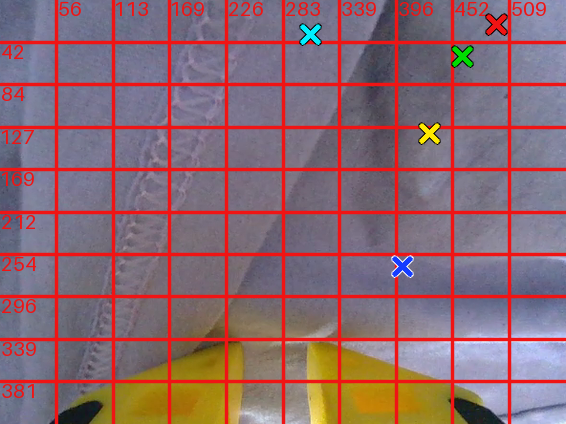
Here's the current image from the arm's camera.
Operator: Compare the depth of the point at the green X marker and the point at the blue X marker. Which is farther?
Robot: I think the point at the blue X marker.
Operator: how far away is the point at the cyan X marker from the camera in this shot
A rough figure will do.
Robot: It's roughly 6 centimetres from the lens.
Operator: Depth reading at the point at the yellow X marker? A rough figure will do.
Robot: It's 8 centimetres away.
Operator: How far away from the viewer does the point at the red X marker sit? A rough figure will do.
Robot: It's about 7 centimetres away.
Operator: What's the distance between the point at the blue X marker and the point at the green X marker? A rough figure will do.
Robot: Looks like 5 centimetres.
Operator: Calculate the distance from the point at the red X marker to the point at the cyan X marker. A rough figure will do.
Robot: It's about 3 centimetres.
